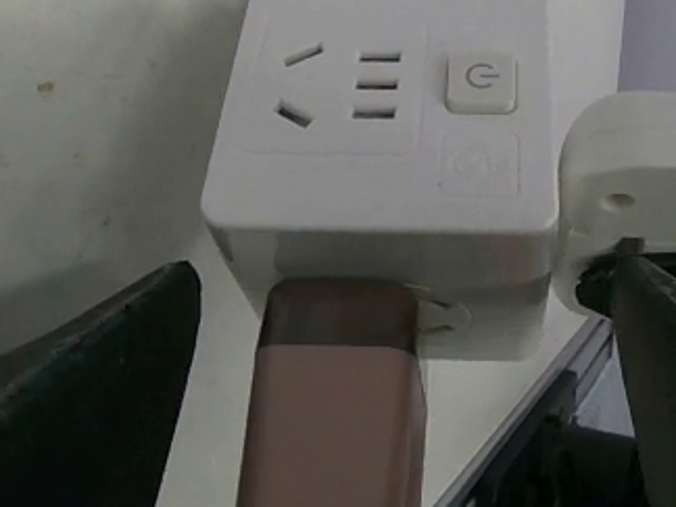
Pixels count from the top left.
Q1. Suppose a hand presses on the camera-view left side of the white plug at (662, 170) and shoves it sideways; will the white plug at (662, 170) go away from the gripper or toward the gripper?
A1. away from the gripper

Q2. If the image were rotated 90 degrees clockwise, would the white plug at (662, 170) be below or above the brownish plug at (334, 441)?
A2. below

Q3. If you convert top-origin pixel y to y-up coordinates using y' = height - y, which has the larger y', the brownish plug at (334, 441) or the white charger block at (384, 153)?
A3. the white charger block

